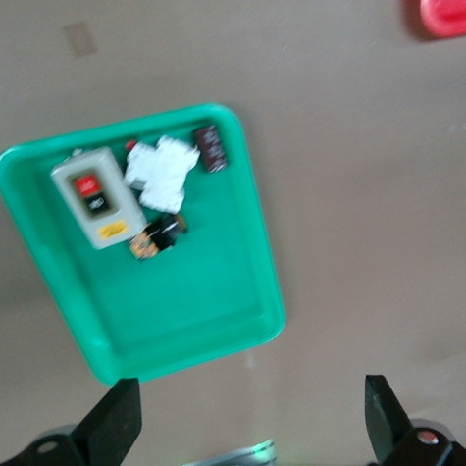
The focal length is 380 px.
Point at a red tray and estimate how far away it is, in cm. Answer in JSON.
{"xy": [444, 17], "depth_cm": 45.8}
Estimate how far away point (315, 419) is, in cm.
67.0
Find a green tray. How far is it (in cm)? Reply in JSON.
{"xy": [148, 319], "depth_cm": 51.9}
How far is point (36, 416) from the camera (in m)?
0.533
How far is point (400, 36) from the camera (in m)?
0.462
